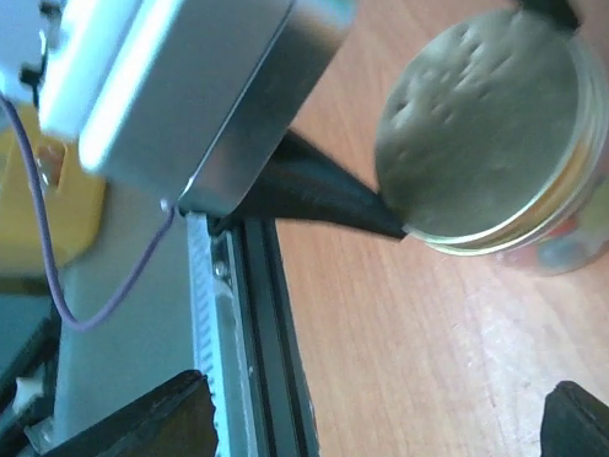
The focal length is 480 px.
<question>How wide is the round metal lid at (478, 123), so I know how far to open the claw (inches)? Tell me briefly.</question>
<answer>About 3.0 in.</answer>
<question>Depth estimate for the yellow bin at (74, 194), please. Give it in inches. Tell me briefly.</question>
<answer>Estimated at 24.5 in.</answer>
